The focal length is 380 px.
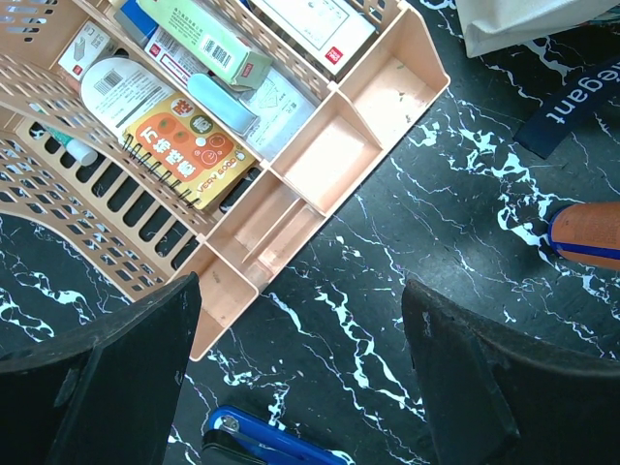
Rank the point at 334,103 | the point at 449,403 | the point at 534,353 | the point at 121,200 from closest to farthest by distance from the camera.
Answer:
1. the point at 534,353
2. the point at 449,403
3. the point at 334,103
4. the point at 121,200

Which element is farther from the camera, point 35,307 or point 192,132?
point 35,307

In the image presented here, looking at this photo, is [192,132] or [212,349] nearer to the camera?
[192,132]

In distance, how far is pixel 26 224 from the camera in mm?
421

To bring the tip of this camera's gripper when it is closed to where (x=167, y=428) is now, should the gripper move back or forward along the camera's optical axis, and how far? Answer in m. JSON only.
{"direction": "back", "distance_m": 0.033}

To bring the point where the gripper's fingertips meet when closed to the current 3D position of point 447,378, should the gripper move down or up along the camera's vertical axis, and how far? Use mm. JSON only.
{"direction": "down", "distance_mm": 18}

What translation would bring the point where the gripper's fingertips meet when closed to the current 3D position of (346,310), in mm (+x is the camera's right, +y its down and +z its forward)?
(46, 59, 243)

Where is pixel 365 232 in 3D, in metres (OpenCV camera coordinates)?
(0.063, -0.003, 0.385)

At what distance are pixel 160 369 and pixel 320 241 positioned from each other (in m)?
0.290

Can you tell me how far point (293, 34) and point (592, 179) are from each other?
0.315 meters

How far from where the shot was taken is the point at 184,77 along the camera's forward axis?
1.199 ft

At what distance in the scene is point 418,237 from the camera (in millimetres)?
380

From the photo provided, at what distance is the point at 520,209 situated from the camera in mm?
369

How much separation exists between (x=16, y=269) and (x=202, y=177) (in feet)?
0.847

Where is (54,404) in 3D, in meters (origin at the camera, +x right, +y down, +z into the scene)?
(-0.042, 0.029, 0.063)

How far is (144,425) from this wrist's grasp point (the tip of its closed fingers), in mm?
71

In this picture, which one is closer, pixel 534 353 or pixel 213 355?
pixel 534 353

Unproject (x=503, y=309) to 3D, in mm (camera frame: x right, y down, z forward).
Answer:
(200, 74, 377)

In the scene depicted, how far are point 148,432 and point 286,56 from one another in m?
0.300

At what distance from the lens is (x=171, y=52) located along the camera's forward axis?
0.366 meters

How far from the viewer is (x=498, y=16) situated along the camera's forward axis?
1.024 feet

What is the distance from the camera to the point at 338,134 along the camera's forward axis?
354 mm

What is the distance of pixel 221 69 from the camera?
316 mm

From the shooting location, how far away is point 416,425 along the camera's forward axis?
1.286 feet

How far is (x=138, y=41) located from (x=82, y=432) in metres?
0.393

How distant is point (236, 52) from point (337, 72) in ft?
0.295

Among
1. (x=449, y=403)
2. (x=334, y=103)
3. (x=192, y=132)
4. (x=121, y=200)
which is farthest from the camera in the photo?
(x=121, y=200)
